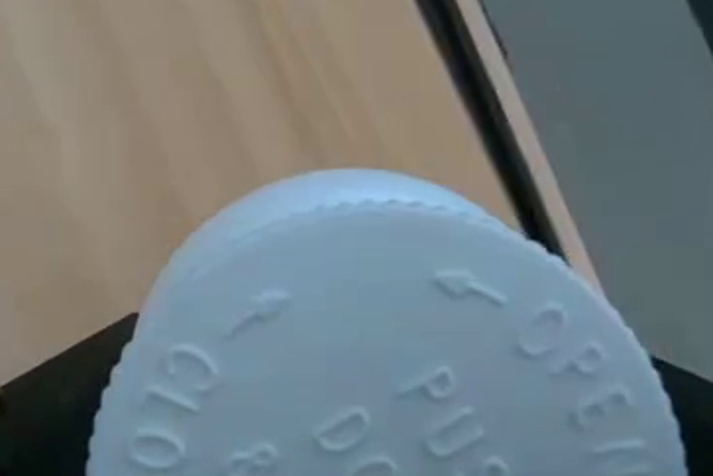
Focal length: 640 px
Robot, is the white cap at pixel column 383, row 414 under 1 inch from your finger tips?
No.
